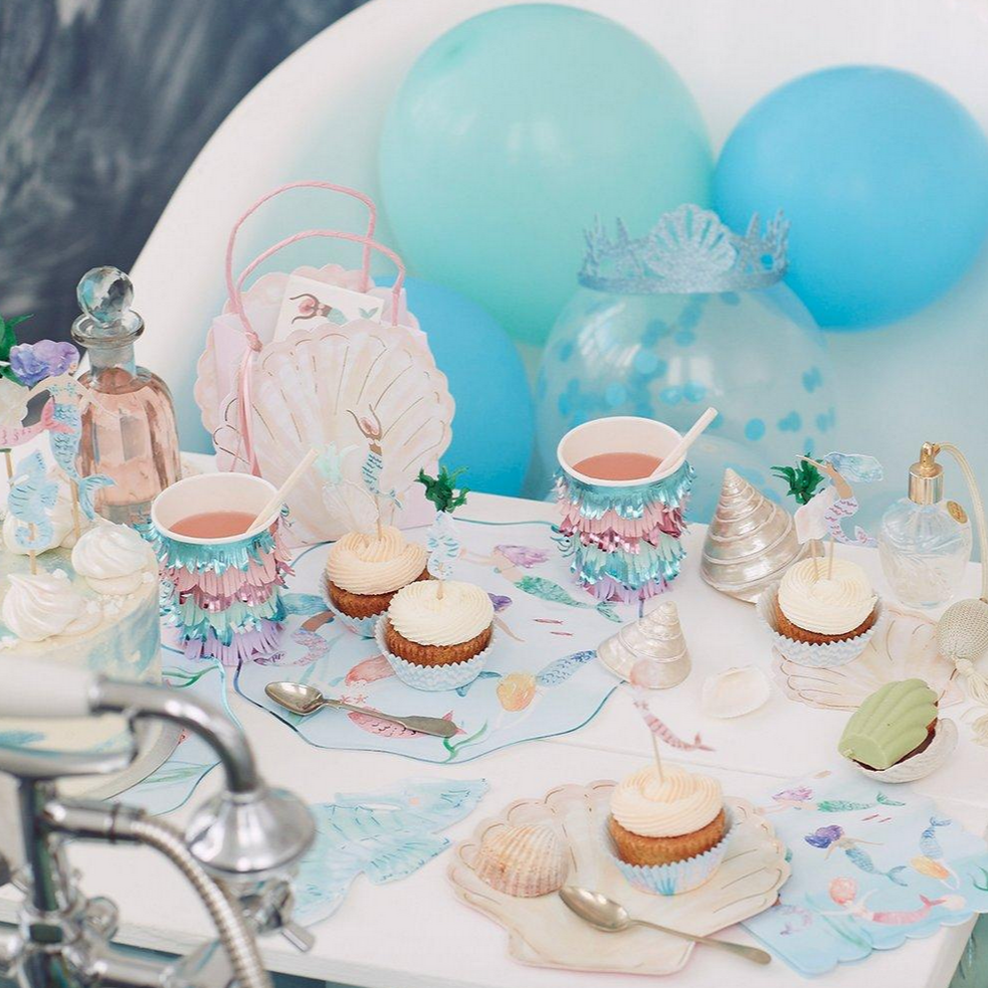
> Which object has the greater depth, the glass perfume bottle seen at <123, 402> or the silver spoon seen at <623, 920>?
the glass perfume bottle
> Give me the direct distance from the light blue confetti balloon seen at <692, 377> to the glass perfume bottle seen at <123, 402>.
roughly 0.52 metres
> Planning a pinch grasp: is the light blue confetti balloon seen at <692, 377> narrower than the 0.57 metres finger gap?
yes
> Identify the larger of the silver spoon seen at <623, 920> and the scallop shell paper plate seen at <598, 872>.
the scallop shell paper plate
